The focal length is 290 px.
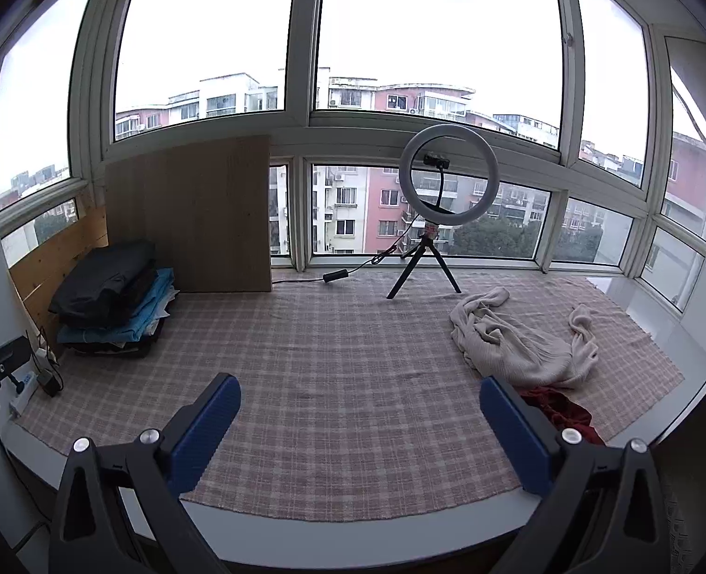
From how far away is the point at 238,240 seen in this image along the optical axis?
27.12 inches

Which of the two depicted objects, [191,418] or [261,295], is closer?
[191,418]

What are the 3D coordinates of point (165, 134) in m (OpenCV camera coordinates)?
(-0.513, -0.416, 0.575)

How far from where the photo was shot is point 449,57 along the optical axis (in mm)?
609

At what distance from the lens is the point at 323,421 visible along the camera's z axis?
0.418 m

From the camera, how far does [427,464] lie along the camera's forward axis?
357 mm

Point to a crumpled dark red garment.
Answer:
[563, 410]

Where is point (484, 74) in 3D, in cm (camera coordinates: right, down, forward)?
(40.3, -65.9, 63.6)

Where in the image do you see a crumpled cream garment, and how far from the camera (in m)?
(521, 339), 0.546 m

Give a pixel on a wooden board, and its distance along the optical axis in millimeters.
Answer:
[195,213], 646 millimeters

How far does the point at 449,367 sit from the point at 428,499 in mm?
280

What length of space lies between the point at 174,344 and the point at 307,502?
0.443 m

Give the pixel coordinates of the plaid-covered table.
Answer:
(334,362)

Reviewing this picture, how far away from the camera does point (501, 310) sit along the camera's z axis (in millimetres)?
726

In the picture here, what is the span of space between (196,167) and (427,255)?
2.477ft

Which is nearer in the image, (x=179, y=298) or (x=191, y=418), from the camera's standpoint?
(x=191, y=418)

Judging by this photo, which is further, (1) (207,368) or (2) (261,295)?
(2) (261,295)

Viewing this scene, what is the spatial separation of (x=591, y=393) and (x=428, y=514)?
1.514ft

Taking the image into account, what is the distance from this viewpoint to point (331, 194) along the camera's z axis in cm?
82.1

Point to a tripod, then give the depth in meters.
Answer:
(426, 242), 0.727 meters

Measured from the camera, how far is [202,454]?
75mm

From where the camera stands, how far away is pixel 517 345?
0.519 metres
